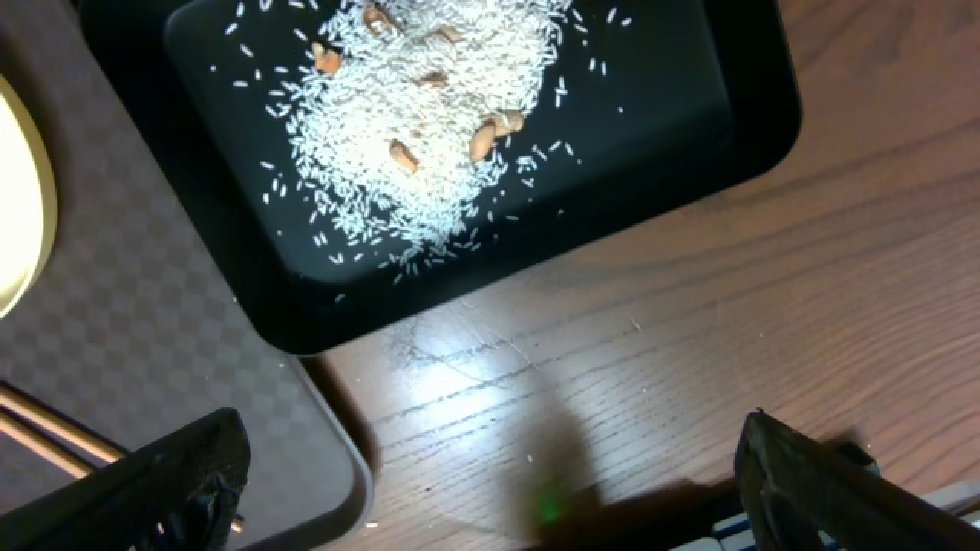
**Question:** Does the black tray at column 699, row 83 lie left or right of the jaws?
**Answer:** Right

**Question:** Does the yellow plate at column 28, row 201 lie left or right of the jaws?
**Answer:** Left

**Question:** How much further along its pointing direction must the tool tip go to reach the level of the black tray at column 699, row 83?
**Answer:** 0.196 metres

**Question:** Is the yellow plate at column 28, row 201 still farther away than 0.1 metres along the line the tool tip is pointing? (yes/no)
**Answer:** Yes

